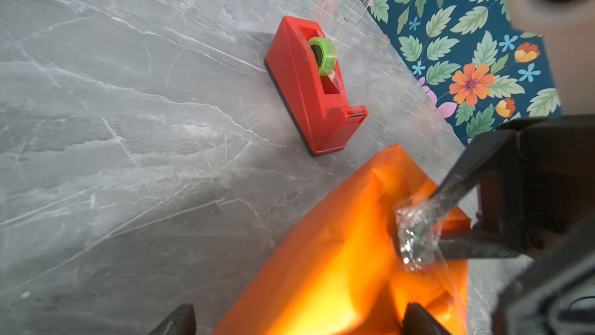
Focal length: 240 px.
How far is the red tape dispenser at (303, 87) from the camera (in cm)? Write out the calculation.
Physical span ≈ 8.1 cm
Edges: (283, 99), (340, 68)
Apparent span = √((340 - 283)² + (99 - 68)²) = 65 px
Depth = focal length · physical span / apparent span = 240 · 8.1 / 65 = 29.9 cm
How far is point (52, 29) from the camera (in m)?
0.214
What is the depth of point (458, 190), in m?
0.119
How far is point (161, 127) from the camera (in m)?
0.221
